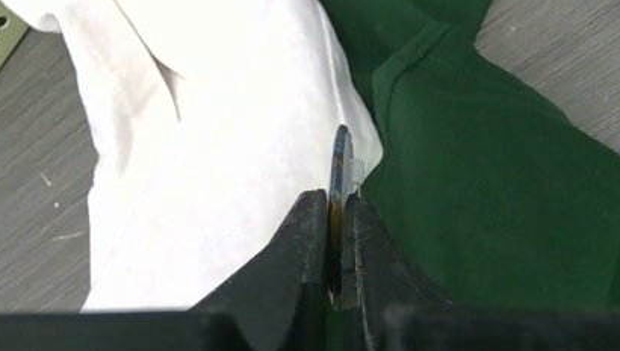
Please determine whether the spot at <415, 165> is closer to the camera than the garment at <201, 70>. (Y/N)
Y

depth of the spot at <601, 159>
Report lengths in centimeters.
21.3

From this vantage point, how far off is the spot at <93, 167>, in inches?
14.7

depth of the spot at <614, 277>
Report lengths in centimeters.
21.2

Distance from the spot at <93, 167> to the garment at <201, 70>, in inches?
3.7

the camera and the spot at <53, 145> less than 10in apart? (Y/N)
N

